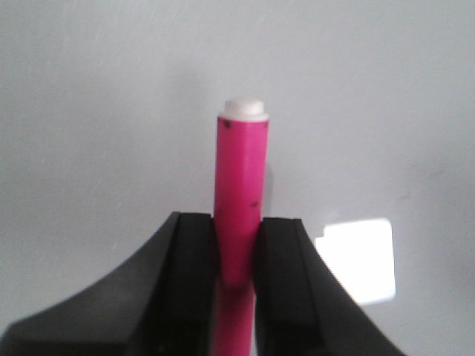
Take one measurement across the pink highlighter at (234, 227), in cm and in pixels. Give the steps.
Actual size ~ 1.2 cm
Endpoints: (215, 227), (257, 228)
Size in the image = sqrt((257 - 215)**2 + (228 - 227)**2) = 42 px
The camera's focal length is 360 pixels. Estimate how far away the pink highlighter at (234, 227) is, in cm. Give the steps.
Depth = focal length * actual size / size in the image = 360 * 1.2 / 42 = 10.3 cm
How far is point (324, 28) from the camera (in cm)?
15.7
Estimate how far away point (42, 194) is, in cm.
15.3
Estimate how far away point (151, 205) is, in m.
0.157
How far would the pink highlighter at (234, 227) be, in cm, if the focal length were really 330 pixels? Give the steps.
Depth = focal length * actual size / size in the image = 330 * 1.2 / 42 = 9.4 cm
